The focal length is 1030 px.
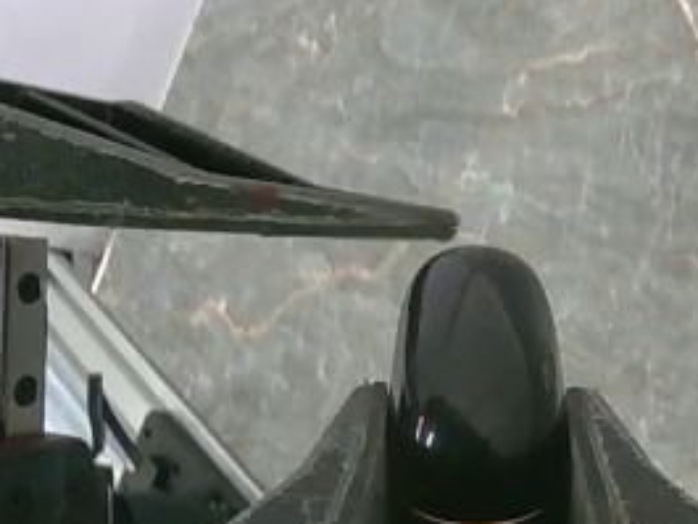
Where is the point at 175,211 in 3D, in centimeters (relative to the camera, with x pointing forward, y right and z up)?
(15.6, -2.5, 0.7)

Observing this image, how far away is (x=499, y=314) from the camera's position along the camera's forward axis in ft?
0.442

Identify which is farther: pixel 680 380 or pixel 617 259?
pixel 617 259

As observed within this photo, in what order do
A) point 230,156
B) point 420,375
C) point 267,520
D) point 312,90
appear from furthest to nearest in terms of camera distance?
point 312,90, point 230,156, point 420,375, point 267,520

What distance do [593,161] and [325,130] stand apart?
0.191m

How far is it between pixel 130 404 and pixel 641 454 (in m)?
0.601

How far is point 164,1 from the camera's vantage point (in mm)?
777

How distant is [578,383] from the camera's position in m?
0.425

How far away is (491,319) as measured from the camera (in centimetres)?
13.4

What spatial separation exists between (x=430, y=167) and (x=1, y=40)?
362mm

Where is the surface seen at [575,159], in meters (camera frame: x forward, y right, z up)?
(0.446, 0.100, 0.045)

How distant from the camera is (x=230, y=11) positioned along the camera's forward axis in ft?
2.230

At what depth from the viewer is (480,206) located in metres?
0.484

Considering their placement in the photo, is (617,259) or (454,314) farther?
(617,259)

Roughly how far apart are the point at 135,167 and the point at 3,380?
0.071 metres

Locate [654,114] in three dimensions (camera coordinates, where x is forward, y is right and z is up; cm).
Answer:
(41.8, 12.8, 6.2)

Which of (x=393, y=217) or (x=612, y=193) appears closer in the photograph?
(x=393, y=217)

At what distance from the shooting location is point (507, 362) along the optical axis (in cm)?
13.0

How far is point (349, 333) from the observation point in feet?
1.773

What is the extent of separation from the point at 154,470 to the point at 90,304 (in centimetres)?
15.9

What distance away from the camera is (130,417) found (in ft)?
2.231

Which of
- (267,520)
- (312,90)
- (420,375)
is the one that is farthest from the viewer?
(312,90)

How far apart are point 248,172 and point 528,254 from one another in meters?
0.286
